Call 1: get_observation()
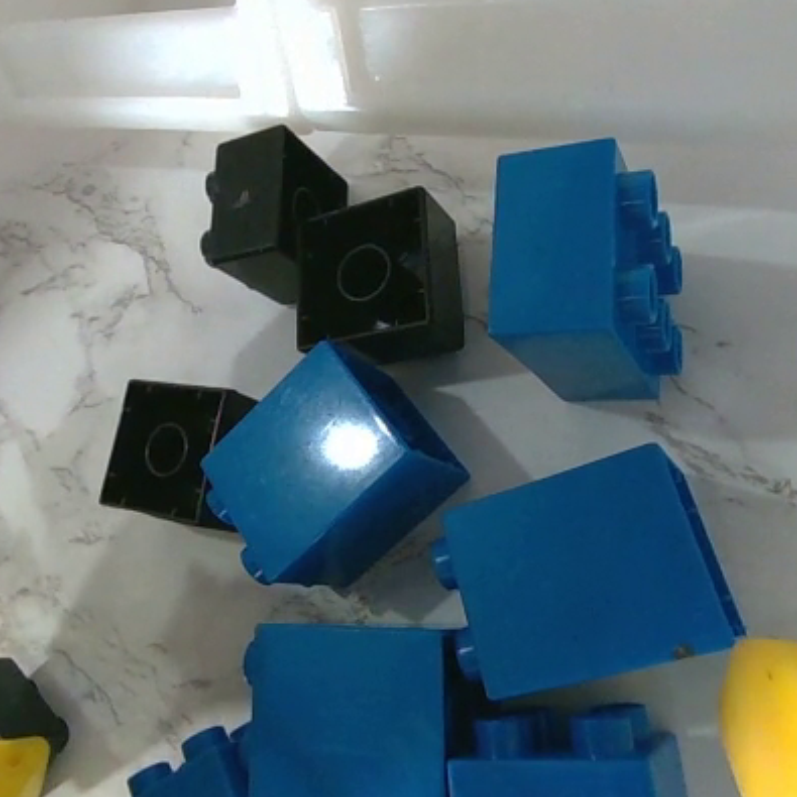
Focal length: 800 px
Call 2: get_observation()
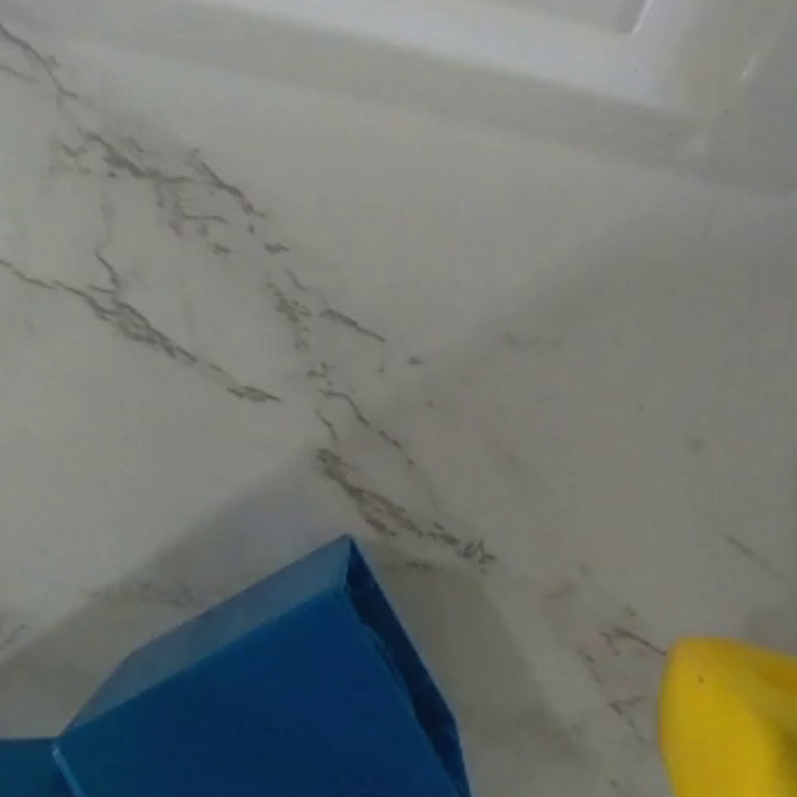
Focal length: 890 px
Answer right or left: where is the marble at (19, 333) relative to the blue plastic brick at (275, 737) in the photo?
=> left
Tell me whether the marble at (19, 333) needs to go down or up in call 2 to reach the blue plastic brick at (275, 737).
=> down
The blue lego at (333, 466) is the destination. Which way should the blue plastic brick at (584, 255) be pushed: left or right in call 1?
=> left
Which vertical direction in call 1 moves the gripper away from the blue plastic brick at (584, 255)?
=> down
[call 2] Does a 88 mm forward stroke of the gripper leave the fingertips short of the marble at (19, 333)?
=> no
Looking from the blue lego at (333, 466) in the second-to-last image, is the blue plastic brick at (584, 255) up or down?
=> up
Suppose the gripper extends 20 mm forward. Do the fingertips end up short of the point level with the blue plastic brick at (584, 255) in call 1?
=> yes
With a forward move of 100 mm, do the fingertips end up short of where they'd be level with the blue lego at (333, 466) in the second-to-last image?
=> no
